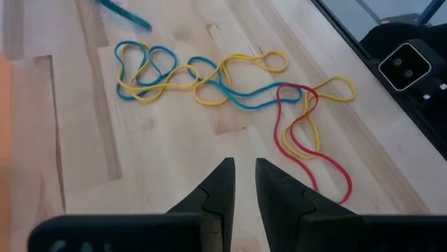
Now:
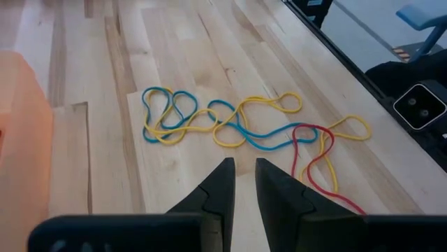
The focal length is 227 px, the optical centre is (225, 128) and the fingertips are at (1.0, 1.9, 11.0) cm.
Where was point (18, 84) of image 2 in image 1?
out of view
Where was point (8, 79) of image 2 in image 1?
out of view
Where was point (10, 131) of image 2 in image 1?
out of view
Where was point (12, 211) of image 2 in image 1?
out of view
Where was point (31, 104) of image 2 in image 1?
out of view
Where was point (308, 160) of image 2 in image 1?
[291, 119]
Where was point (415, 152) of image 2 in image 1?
[396, 114]
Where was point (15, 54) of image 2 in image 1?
out of view
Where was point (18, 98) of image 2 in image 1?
out of view
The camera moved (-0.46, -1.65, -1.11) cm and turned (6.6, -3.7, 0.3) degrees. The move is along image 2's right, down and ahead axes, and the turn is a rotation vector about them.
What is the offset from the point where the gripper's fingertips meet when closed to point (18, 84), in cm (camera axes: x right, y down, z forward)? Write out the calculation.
In image 1: out of view, so can't triangulate
Depth by eye ≈ 19.4 cm
Right of the camera ≈ -17.9 cm
Down from the camera ≈ -3.8 cm
Offset = (right, down, depth) − fingertips = (-17.9, -3.8, 19.4) − (1.0, 1.9, 11.0) = (-18.9, -5.7, 8.4) cm
Between the fingers? no
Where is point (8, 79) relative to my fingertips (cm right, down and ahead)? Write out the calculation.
In image 1: out of view, so can't triangulate
Depth by eye ≈ 21.9 cm
Right of the camera ≈ -21.2 cm
Down from the camera ≈ -4.8 cm
Offset = (right, down, depth) − fingertips = (-21.2, -4.8, 21.9) − (1.0, 1.9, 11.0) = (-22.2, -6.7, 10.9) cm
Between the fingers? no
